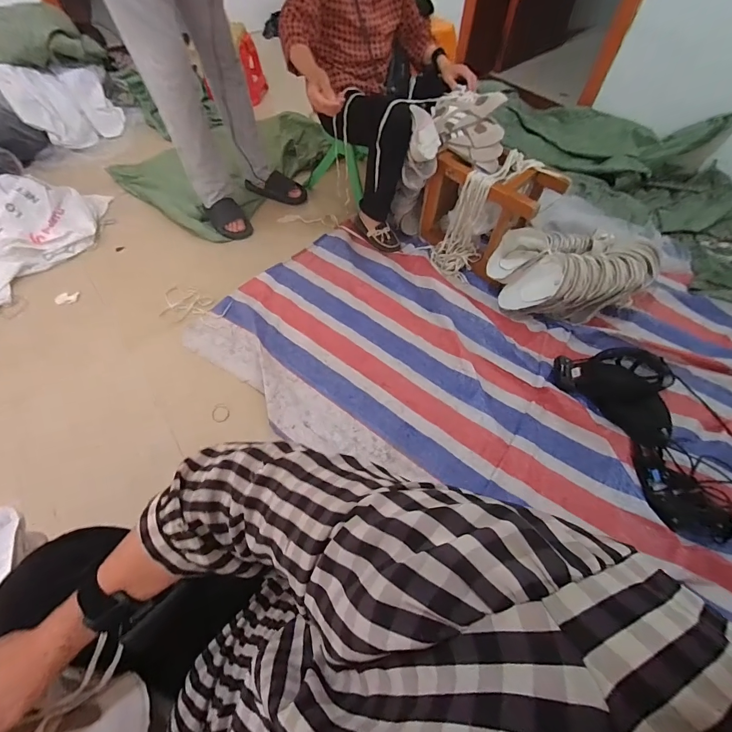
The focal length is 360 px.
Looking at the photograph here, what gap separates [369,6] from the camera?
3.705 feet

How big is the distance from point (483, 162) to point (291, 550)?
129.2 centimetres

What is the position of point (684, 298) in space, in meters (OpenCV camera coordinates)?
(0.989, -0.210, 1.108)

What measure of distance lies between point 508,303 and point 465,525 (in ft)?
3.704

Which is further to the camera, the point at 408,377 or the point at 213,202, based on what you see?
the point at 213,202

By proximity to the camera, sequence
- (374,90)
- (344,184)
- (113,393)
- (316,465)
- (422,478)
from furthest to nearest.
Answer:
(344,184)
(374,90)
(113,393)
(422,478)
(316,465)

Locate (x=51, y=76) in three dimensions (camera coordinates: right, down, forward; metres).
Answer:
(-1.523, -1.400, 1.728)

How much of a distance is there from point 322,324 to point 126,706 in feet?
3.134

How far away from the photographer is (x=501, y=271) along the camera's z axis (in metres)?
1.185

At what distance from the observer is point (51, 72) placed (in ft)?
5.683

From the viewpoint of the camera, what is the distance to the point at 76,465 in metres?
0.909

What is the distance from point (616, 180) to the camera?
1526mm

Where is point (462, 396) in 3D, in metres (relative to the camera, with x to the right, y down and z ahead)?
(0.282, 0.089, 1.037)

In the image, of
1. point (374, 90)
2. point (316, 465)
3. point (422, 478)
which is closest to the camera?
point (316, 465)

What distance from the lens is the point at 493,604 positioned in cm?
12.8

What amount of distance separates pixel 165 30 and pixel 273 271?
73.1 cm

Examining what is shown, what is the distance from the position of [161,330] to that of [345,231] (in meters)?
0.779

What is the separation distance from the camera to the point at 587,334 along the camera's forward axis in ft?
3.515

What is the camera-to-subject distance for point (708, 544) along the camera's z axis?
805 millimetres

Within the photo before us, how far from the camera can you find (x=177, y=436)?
0.983 metres

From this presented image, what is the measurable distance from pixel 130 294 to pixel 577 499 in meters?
1.508

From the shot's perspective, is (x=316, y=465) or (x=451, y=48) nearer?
(x=316, y=465)

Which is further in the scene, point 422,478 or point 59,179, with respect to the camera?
point 59,179
